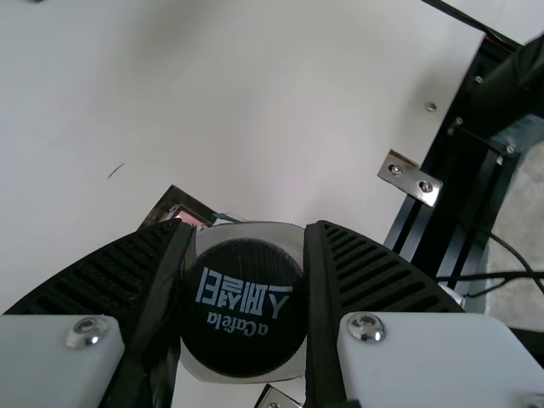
Say whether point (76, 286) sits closer to the lens than point (294, 123) does.
Yes
How far is point (481, 254) from where the picture was taken, in cm? No need to be exact. Digits only.
36
How much distance lies between point (201, 191) and point (154, 277), point to point, in cm? No need to be exact. Digits only.
26
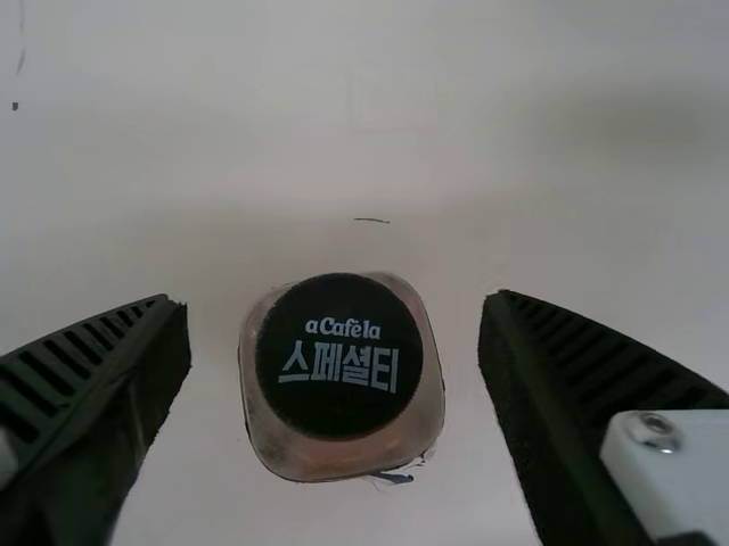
Say whether point (461, 507) sits closer to the lens than point (688, 240) does.
Yes
How far is point (215, 503) from where the picture was taken, in cm? No need to be exact. Digits only.
24
How much distance lies between point (238, 203) and point (14, 366), point to point, in cm? No need to be exact. Digits only.
21
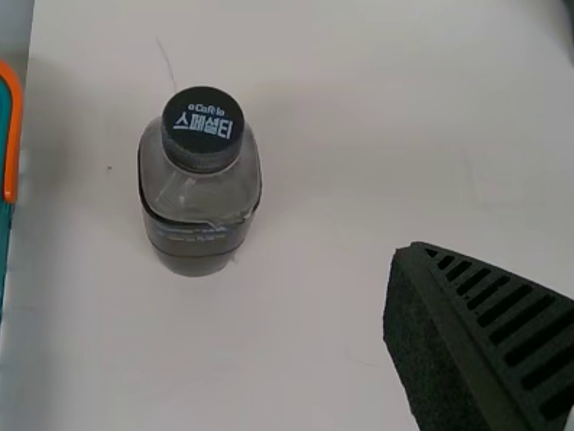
How far is point (87, 74) from where the picture was taken, in cm? No need to be exact. Digits only.
45
How much distance lies between point (166, 169) and point (13, 91), point to point, in cm? No need to be exact. Digits only.
17
